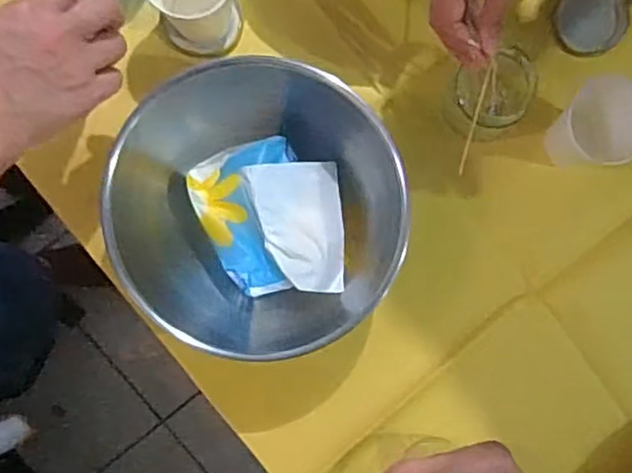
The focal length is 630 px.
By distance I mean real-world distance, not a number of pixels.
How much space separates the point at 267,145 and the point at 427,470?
1.157ft

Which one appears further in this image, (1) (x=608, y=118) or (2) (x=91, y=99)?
(1) (x=608, y=118)

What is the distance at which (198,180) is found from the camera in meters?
0.561

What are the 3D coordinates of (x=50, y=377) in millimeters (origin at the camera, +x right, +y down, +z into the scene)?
(-487, 265, 1213)

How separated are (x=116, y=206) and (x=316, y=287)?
0.564 feet

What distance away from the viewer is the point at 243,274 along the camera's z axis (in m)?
0.554

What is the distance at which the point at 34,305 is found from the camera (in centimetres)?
119.7

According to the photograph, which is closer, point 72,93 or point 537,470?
point 72,93

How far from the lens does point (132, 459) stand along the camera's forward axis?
124.8 centimetres

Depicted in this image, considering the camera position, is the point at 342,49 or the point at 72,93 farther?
the point at 342,49

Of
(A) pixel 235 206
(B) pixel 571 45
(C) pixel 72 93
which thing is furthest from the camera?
(B) pixel 571 45

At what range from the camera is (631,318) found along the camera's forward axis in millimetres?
606

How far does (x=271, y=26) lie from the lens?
2.027 feet

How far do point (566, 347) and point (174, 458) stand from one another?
0.918m

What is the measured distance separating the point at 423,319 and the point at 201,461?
836mm

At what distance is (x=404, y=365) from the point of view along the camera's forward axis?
595 millimetres

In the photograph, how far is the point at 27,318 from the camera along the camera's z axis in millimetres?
1190

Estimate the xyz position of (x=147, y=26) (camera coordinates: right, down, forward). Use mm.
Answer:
(-150, -190, 620)

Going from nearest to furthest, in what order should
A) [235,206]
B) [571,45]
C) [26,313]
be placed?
[235,206] → [571,45] → [26,313]

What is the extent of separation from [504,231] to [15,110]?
0.411 meters

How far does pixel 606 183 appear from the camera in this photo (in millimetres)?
597

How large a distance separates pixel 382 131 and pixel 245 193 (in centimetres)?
12.8

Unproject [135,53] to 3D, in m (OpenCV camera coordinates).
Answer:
(-0.157, -0.161, 0.604)
